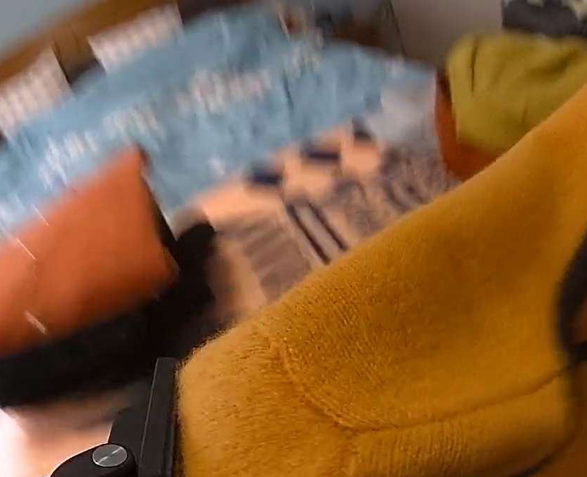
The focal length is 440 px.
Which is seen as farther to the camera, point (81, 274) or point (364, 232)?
point (364, 232)

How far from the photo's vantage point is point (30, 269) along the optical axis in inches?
13.89

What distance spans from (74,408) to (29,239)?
0.190 meters

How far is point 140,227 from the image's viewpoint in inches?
14.52

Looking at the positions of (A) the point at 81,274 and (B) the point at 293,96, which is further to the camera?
(B) the point at 293,96

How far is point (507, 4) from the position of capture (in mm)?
1340

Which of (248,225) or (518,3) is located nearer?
(248,225)

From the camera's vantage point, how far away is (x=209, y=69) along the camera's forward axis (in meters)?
1.475

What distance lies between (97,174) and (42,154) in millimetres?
1176

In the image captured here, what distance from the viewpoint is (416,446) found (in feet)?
0.228

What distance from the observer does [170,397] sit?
88 mm

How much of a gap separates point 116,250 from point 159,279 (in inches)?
1.92

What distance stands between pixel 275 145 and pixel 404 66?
1.371ft

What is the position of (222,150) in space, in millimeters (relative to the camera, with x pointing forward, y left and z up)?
(1012, 165, 209)

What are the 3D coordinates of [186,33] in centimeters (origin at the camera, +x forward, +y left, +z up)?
(159.0, 39.7, 83.8)

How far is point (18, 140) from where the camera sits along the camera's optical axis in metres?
1.473

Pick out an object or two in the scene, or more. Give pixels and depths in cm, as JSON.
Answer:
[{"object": "mustard-yellow cardigan", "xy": [438, 384], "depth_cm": 8.1}]

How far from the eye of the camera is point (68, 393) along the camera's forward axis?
0.378m
